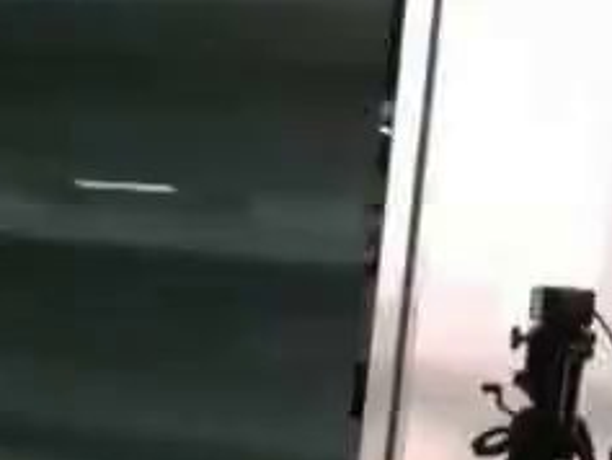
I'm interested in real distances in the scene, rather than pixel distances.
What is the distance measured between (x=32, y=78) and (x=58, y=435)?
2.186 feet

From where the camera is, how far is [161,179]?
1.574 m

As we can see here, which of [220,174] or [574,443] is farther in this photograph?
[220,174]

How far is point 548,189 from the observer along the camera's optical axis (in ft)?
5.293

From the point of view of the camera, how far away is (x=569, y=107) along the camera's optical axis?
5.345 ft

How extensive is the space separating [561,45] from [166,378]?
959 mm

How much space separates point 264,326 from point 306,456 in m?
0.232

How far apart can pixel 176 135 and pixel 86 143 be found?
0.173 metres

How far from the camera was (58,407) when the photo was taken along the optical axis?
1525mm

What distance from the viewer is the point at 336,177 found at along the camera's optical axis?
4.992 feet

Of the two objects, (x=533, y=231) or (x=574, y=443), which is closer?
(x=574, y=443)

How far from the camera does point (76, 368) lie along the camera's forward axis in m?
1.528

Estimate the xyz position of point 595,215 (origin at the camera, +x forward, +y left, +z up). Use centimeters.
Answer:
(160.1, -54.3, 2.4)

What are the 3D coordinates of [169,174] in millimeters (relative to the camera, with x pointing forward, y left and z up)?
(1573, 246, 96)

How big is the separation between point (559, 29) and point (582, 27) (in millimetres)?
44

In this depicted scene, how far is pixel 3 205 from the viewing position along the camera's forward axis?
47.01 inches

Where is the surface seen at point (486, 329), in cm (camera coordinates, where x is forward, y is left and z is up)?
(157.5, -33.7, -18.6)

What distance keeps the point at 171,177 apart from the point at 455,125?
1.770 feet

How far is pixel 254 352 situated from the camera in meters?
1.470

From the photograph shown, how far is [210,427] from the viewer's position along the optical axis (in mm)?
1468
